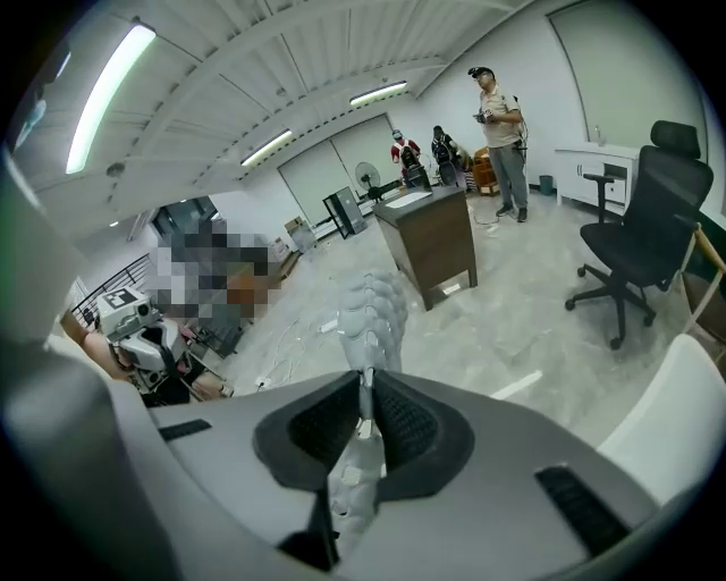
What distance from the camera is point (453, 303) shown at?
1223 millimetres

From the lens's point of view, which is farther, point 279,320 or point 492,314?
point 279,320

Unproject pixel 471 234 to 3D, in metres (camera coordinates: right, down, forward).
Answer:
(0.669, -0.362, 1.001)

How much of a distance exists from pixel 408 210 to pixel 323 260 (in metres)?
2.808

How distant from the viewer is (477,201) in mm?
2514

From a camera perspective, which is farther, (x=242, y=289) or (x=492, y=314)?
(x=242, y=289)

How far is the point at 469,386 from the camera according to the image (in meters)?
0.756

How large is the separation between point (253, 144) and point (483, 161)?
433.3cm

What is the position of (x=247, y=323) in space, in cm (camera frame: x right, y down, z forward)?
(-218.9, 62.0, 272.9)

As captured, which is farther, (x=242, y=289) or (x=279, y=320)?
(x=242, y=289)

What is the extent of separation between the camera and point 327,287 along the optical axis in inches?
93.27

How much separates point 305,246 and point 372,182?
258.8 cm

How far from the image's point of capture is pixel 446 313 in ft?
3.881

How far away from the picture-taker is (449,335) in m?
1.042

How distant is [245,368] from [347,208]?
11.418 ft

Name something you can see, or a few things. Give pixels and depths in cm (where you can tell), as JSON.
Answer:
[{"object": "dark wooden cabinet", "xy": [437, 238], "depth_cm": 98.5}, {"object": "black office chair", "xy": [647, 226]}]

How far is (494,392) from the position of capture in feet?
2.194

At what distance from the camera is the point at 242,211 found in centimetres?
422.5
